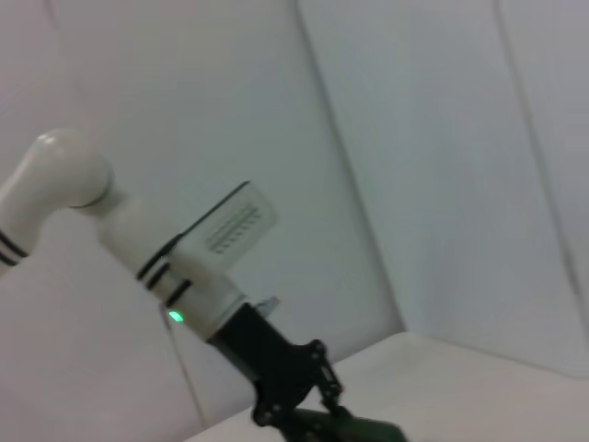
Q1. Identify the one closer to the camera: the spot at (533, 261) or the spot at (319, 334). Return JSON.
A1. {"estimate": "spot at (533, 261)"}

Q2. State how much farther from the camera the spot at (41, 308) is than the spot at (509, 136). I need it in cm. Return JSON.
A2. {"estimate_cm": 19.0}

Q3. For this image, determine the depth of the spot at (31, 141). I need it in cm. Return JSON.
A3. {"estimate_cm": 79.7}

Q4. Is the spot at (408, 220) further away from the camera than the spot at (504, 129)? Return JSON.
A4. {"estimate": true}

